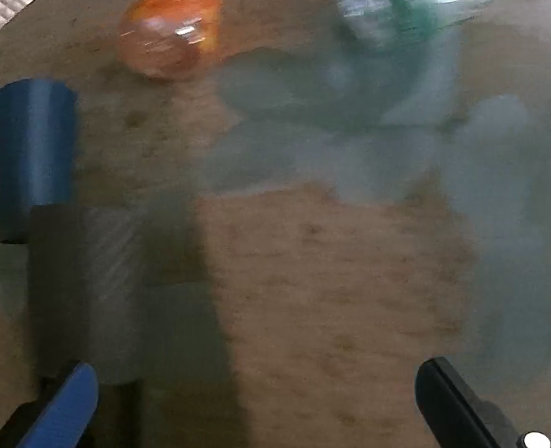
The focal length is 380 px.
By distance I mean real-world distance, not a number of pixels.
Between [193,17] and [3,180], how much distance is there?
173 mm

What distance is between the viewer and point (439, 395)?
0.091 metres

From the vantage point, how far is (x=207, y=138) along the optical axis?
0.808 ft

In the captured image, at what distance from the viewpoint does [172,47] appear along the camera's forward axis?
0.726ft

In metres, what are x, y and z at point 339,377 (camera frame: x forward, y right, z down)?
(0.197, 0.036, 0.084)

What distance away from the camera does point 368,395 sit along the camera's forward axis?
191 millimetres

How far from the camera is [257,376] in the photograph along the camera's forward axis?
209mm

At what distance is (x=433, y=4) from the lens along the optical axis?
0.171m

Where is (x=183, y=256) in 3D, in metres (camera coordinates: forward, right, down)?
(0.235, -0.058, 0.020)

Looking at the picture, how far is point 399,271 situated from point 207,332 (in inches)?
4.66

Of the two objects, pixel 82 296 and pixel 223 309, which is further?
pixel 223 309

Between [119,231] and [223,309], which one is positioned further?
[223,309]

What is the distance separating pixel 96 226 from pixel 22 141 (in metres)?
0.108

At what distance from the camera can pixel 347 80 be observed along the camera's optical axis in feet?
0.749

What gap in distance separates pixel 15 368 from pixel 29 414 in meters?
0.269

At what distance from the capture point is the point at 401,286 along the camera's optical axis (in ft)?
0.650

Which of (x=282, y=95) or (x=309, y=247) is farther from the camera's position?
(x=282, y=95)

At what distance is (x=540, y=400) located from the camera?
163 millimetres

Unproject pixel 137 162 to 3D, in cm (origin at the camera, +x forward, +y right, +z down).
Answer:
(25.9, -9.8, -4.5)

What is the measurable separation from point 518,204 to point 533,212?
0.011m

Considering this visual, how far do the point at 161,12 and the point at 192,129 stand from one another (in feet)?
0.274
